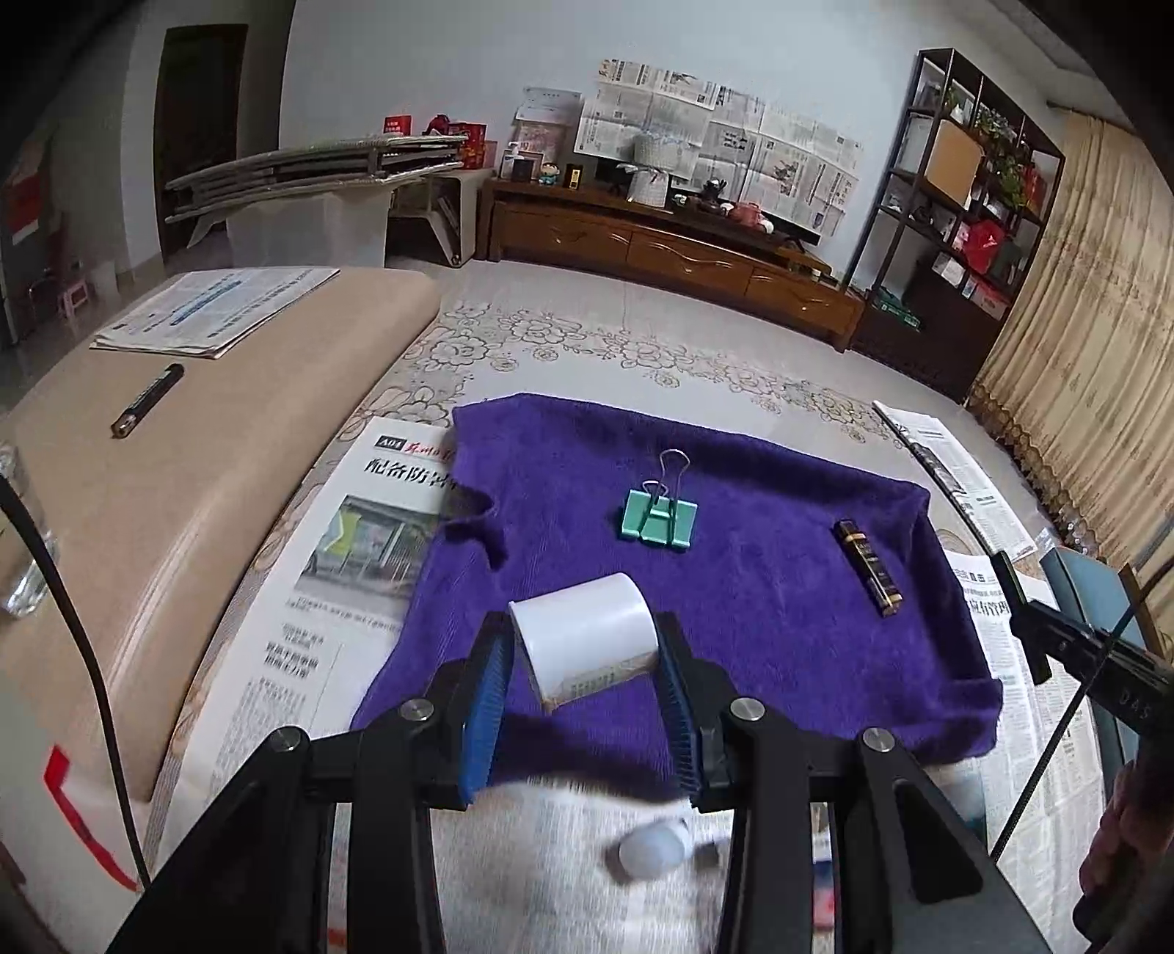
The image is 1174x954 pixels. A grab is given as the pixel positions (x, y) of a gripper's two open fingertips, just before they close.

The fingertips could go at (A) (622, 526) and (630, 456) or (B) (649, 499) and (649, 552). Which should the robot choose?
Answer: B

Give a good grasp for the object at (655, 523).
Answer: [[599, 520], [705, 527]]

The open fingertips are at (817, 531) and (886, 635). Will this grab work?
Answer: No

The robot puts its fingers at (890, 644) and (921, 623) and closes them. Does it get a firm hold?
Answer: No

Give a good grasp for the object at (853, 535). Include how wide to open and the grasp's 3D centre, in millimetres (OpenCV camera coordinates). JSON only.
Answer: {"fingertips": [[831, 520], [900, 616]], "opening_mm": 90, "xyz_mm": [204, 40, 274]}

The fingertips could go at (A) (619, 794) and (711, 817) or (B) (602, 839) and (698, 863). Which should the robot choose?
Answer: B

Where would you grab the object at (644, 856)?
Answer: [[634, 815], [670, 883]]

